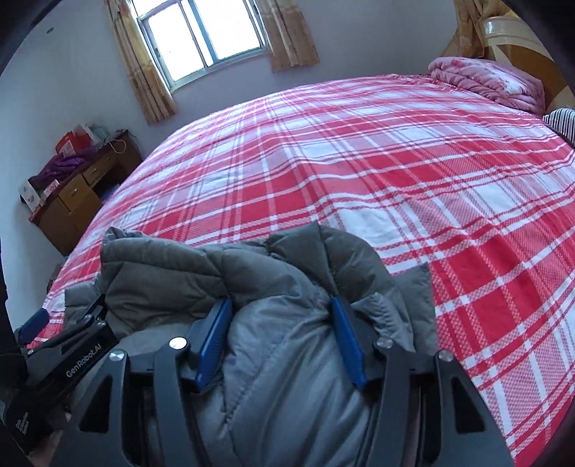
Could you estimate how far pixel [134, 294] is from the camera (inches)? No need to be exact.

5 in.

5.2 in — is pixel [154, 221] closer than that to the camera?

No.

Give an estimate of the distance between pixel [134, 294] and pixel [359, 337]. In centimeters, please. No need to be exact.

13 cm.

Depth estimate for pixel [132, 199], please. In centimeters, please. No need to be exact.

41 cm.

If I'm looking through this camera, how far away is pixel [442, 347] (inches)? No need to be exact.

4 in.

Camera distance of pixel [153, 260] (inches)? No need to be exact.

5 in.

